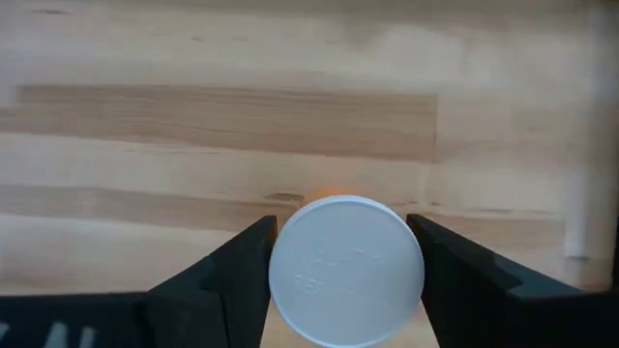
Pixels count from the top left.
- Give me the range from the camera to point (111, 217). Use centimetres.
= 16.9
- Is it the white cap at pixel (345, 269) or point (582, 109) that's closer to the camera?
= white cap at pixel (345, 269)
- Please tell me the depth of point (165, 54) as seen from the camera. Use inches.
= 6.6
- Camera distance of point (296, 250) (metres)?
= 0.087
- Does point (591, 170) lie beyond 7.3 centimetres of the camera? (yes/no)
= Yes
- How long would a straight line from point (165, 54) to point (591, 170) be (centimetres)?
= 23.7
